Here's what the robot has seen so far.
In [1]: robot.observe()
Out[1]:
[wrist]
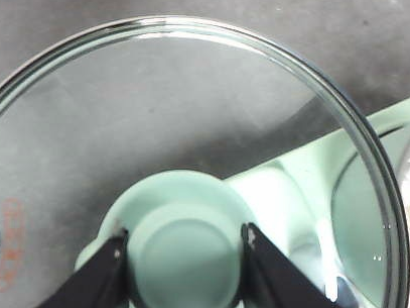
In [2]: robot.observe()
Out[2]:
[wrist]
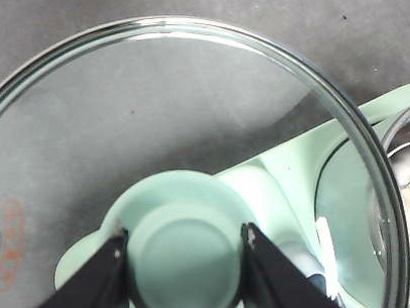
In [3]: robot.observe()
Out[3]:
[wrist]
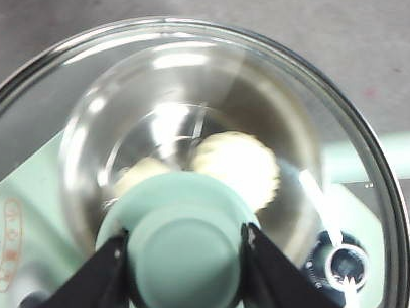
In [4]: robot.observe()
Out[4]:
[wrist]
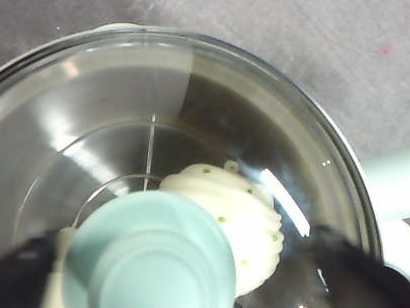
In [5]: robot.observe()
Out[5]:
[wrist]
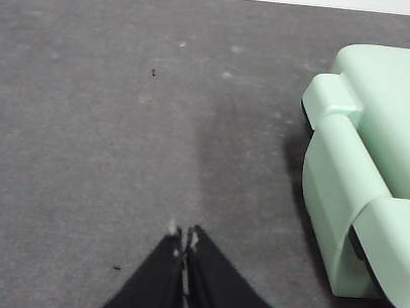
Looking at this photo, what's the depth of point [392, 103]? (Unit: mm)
Approximately 266 mm.

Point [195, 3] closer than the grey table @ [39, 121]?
No.

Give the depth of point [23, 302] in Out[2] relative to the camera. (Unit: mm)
Approximately 372 mm.

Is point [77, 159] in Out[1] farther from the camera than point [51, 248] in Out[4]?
Yes.

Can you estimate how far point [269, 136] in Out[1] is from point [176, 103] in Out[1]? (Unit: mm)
Approximately 88 mm.

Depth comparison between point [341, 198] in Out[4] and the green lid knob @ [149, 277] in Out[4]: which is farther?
Point [341, 198] in Out[4].

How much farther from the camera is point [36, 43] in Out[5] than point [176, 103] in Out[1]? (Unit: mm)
63 mm.

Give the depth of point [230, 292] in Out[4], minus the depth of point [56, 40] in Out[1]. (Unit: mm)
-272 mm.

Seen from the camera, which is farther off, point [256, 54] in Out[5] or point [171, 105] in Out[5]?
Point [256, 54] in Out[5].

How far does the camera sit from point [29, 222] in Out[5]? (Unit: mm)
Approximately 273 mm.

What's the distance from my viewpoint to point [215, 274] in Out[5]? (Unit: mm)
Approximately 93 mm.

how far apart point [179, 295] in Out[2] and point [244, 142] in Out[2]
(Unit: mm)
Approximately 310 mm.

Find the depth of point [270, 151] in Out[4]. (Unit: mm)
Approximately 166 mm.

